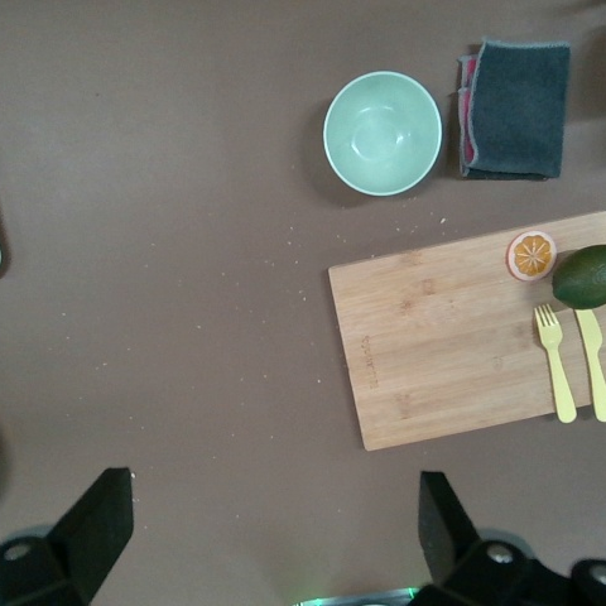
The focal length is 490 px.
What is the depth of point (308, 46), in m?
0.520
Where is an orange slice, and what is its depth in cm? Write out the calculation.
Position in the image: (532, 251)
Edge pixels: (506, 255), (556, 255)
Apparent span = 556 - 506 = 50 px
Actual span ≈ 5.7 cm
Depth = focal length · actual span / apparent span = 490 · 5.7 / 50 = 55.9 cm
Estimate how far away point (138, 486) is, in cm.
63.6
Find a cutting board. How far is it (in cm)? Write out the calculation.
Position in the image: (445, 354)
Edge pixels: (467, 238), (503, 422)
Apparent span = √((503 - 467)² + (422 - 238)²) = 187 px
Actual span ≈ 23.6 cm
Depth = focal length · actual span / apparent span = 490 · 23.6 / 187 = 61.8 cm
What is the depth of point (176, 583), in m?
0.672
